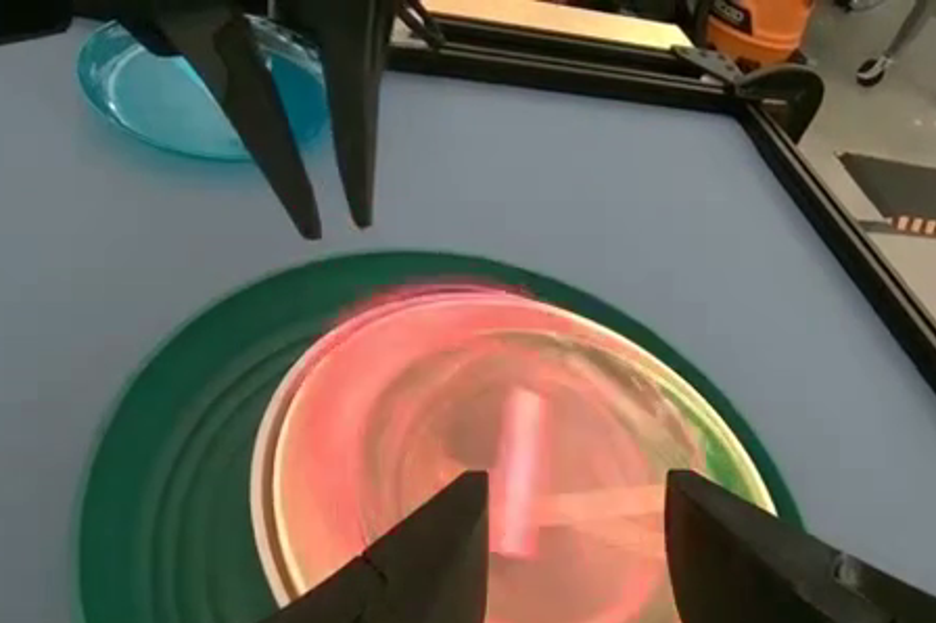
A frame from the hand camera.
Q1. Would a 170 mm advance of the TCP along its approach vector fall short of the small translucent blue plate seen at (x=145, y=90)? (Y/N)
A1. Y

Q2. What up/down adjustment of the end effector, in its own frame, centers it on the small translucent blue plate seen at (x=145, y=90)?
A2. Go 79 mm up.

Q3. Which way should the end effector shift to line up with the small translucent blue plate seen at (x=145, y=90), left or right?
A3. That's left.

